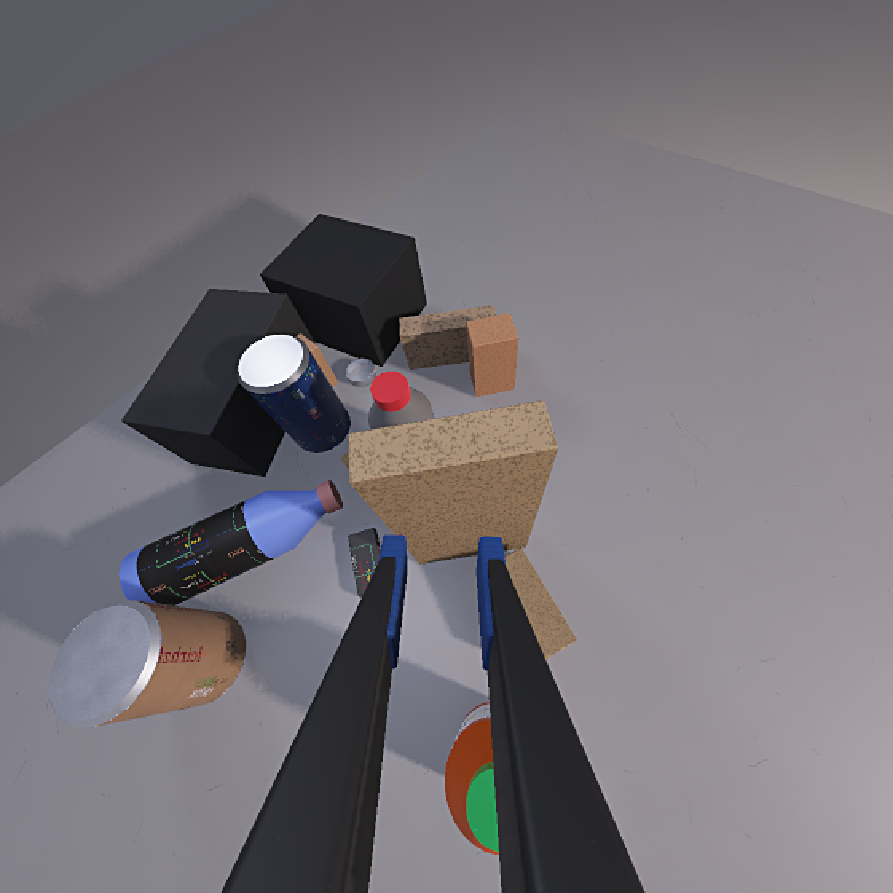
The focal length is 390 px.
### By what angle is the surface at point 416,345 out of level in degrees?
90

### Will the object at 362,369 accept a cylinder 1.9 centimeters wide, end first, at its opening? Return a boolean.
true

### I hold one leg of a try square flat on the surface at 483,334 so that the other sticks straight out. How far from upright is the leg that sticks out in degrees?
0

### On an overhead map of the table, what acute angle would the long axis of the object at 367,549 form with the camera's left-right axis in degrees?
74

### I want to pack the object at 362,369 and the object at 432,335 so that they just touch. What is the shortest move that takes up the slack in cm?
4.1

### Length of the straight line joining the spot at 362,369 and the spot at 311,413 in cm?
12.8

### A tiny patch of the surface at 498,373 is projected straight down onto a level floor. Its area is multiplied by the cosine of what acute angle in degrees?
90

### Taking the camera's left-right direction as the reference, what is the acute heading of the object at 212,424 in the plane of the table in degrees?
78

